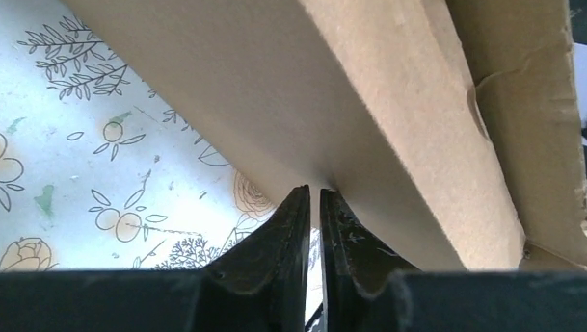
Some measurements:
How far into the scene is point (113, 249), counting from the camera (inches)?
Depth: 7.2in.
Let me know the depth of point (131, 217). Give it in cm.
Close to 18.7cm.
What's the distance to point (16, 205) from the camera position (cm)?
Its depth is about 15.5cm.
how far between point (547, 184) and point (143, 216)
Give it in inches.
approx 6.4in
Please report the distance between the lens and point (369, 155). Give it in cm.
10.4cm.
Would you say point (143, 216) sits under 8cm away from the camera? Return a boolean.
false
